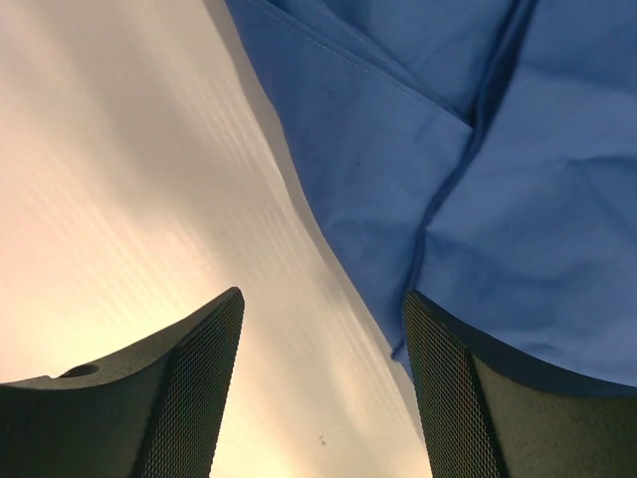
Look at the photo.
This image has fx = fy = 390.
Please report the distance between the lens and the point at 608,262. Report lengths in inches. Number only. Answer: 9.3
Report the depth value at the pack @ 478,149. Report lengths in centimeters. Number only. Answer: 19.8
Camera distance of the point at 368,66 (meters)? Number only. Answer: 0.157
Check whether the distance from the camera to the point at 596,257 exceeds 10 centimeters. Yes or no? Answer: Yes
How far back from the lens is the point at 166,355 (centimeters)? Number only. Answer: 8.4
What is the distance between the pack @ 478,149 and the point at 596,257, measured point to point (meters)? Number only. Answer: 0.112
